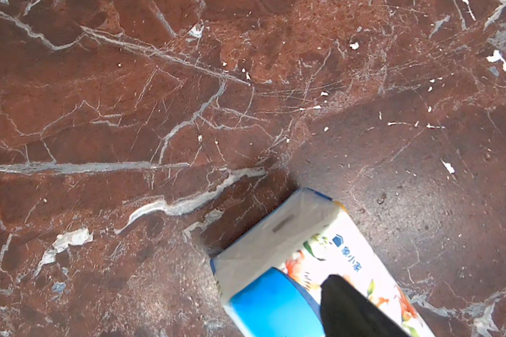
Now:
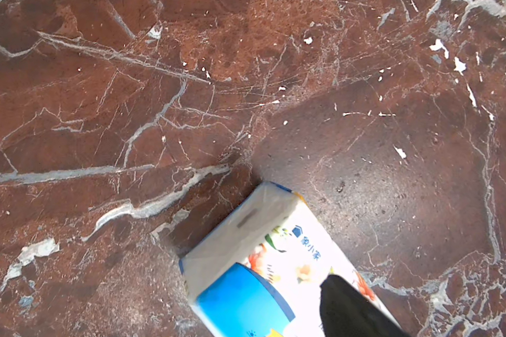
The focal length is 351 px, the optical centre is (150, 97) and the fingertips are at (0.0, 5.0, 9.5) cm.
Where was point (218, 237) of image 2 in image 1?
[252, 240]
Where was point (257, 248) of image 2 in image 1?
[295, 255]
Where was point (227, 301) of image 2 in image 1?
[261, 305]
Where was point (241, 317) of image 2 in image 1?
[274, 322]
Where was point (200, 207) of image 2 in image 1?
[234, 209]
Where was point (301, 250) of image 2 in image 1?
[341, 259]
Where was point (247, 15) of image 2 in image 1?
[291, 17]
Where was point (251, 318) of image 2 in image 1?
[286, 324]
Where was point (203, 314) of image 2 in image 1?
[236, 316]
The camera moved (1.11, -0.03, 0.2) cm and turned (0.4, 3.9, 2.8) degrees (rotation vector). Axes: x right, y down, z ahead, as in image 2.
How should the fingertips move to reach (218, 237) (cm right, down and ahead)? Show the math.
In image 1: (252, 240)
Lens distortion: small, but non-square pixels can throw off triangulation
Depth ≈ 25.4 cm
Right of the camera ≈ 5.0 cm
Down from the camera ≈ 9.5 cm
Offset = (right, down, depth) − fingertips = (5.0, 9.5, 25.4) − (0.0, 5.0, 9.5) = (5.0, 4.5, 15.9) cm
Is that point where the fingertips would close? no
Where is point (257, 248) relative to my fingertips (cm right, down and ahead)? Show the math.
In image 1: (295, 255)
Lens distortion: small
Corrected for the turn = (295, 255) rotated by (-0.4, -3.9, -2.8) degrees = (275, 247)
Shift in x = 275 − 257 = 18 px
Pixels from centre = 275 − 150 = 125 px
Depth = (focal length × move right − pixels from centre × move ahead) / shift = (351 × 1.11 − 125 × 0.2) / 18 = (389.61 − 25) / 18 = 364.61 / 18 = 20.3 cm
Right of the camera ≈ 6.2 cm
Down from the camera ≈ 8.3 cm
Offset = (right, down, depth) − fingertips = (6.2, 8.3, 20.3) − (0.0, 5.0, 9.5) = (6.2, 3.3, 10.8) cm
Is that point where the fingertips would close? no
